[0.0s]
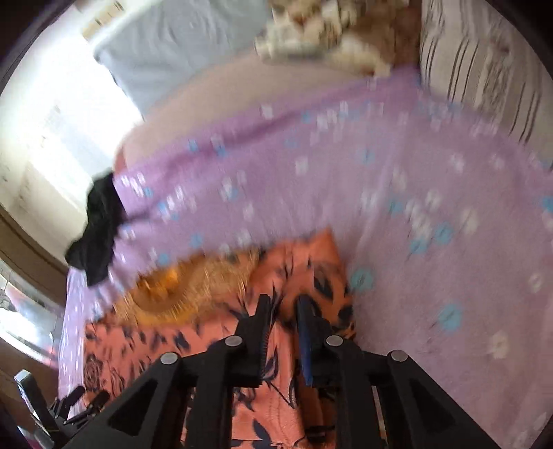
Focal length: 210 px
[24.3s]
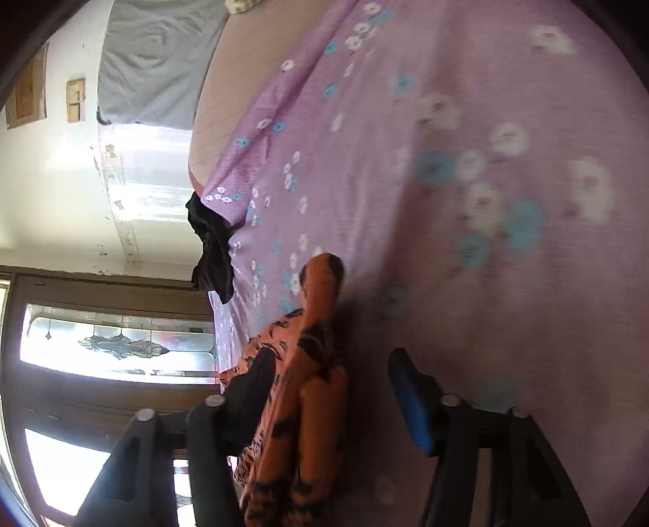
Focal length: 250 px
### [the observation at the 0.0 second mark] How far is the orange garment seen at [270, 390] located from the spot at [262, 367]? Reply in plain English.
Best guess: 9 centimeters.

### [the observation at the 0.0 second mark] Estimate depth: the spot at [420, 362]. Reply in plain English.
11 centimeters.

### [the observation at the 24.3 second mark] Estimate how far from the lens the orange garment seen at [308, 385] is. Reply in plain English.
Estimated at 10 centimeters.

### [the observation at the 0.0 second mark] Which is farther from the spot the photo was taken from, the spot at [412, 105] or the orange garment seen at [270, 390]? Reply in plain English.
I think the spot at [412, 105].

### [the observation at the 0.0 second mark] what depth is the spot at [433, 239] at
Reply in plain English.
It's roughly 16 centimeters from the lens.

